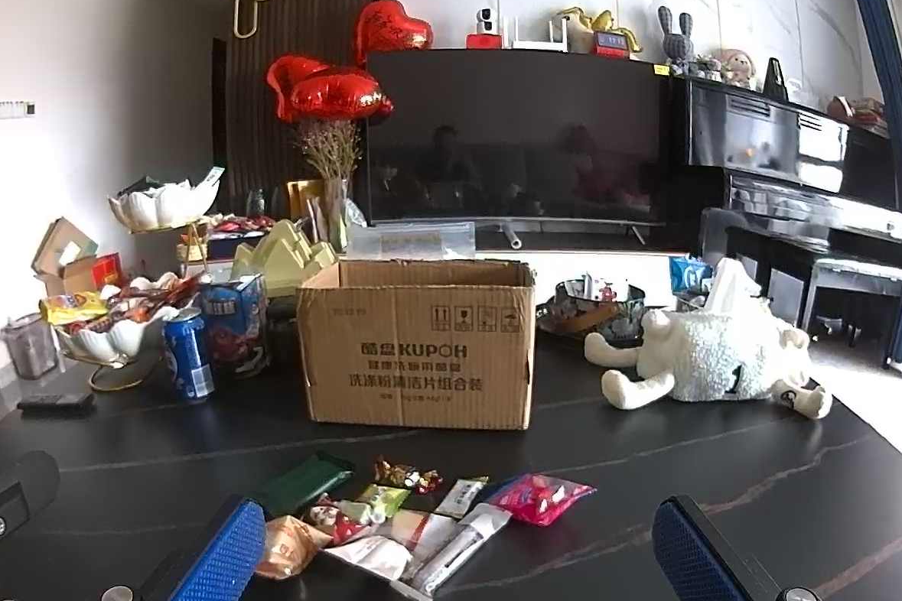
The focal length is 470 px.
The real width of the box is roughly 23.0 cm.
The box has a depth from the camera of 44.4 cm.
